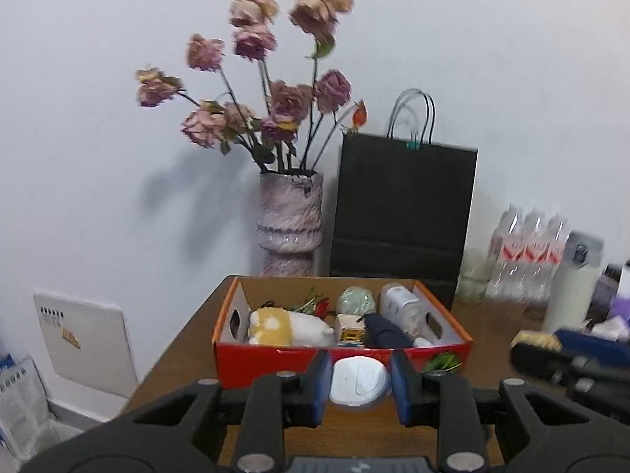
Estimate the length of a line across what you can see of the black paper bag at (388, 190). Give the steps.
Physical size ~ 24.2 cm
Edges: (338, 181), (470, 205)
Size in the image = sqrt((470 - 338)**2 + (205 - 181)**2) = 134 px
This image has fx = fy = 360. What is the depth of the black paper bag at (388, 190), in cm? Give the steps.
Distance from the camera = focal length * physical size / size in the image = 360 * 24.2 / 134 = 65.0 cm
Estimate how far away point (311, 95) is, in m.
0.50
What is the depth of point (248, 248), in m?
0.77
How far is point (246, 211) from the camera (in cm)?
74.0
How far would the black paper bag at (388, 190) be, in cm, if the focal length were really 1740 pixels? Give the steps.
Distance from the camera = focal length * physical size / size in the image = 1740 * 24.2 / 134 = 314.2 cm
